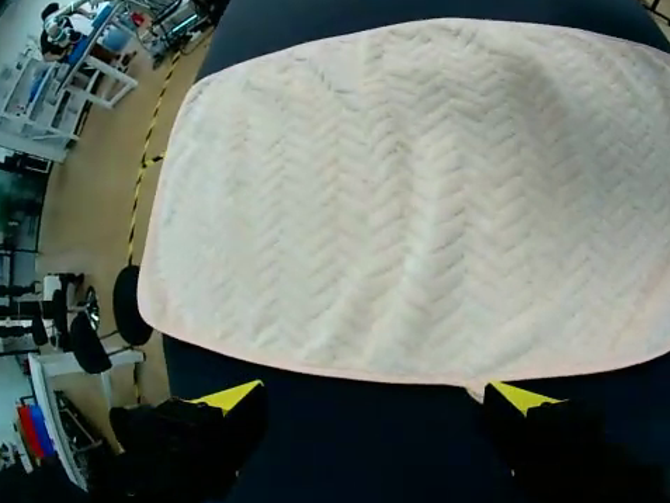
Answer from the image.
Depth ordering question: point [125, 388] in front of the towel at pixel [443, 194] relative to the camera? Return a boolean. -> False
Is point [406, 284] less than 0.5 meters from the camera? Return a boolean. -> True
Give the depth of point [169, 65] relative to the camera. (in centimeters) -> 160.1 centimeters
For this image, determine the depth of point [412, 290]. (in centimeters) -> 20.6 centimeters
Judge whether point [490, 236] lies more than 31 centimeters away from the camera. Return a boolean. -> False
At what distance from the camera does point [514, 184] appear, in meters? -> 0.191 meters
